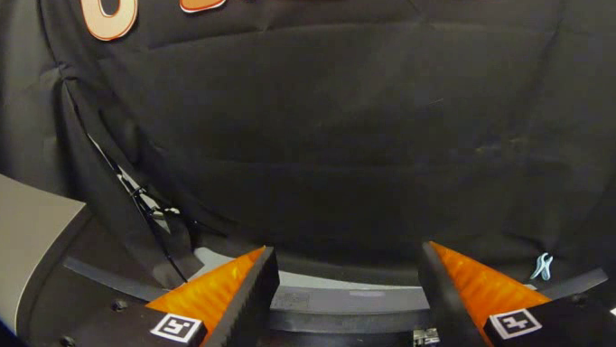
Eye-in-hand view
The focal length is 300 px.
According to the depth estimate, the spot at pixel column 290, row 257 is 117 centimetres from the camera.
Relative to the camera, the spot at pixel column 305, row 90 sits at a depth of 63 centimetres.
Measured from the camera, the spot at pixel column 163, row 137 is 89 centimetres away.
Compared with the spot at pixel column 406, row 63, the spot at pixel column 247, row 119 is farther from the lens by 19 centimetres.
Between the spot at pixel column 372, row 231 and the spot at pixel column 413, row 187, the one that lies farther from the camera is the spot at pixel column 372, row 231.
